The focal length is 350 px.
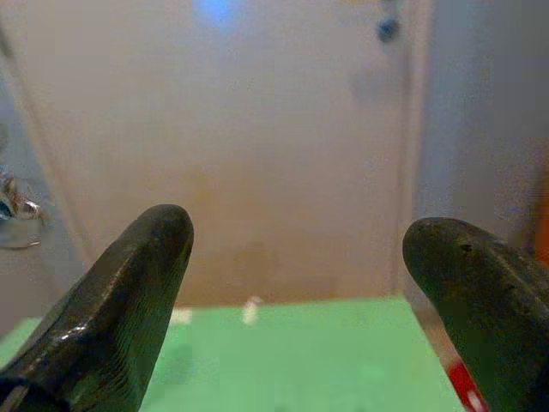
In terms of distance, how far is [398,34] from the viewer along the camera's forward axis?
0.71 metres

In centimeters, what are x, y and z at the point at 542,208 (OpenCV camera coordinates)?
(64.1, 1.2, 82.7)

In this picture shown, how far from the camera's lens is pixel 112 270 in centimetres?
6.6

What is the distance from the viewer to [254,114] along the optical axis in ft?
2.58

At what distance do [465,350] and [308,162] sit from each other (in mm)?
762

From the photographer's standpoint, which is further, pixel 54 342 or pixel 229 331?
pixel 229 331

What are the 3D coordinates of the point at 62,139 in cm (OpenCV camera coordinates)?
(-50.1, -15.0, 81.1)

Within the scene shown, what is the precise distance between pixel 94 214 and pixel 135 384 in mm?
926

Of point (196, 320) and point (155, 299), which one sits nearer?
point (155, 299)

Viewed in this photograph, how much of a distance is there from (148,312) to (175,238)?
0.02m

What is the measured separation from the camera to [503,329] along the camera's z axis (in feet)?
0.22

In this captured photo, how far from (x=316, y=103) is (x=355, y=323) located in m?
0.49

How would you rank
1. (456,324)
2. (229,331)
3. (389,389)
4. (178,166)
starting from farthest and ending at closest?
(178,166)
(229,331)
(389,389)
(456,324)

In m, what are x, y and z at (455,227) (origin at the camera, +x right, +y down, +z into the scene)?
(0.044, 0.006, 0.084)

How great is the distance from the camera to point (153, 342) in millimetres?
74

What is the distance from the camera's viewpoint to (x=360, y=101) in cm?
77.5

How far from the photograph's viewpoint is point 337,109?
0.78m

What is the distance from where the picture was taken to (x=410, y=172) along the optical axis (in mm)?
842

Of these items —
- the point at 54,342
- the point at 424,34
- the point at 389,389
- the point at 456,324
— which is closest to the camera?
the point at 54,342

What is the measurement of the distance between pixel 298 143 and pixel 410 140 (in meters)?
0.26

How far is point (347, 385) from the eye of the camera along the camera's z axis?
1.285 feet

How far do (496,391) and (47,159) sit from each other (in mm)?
971
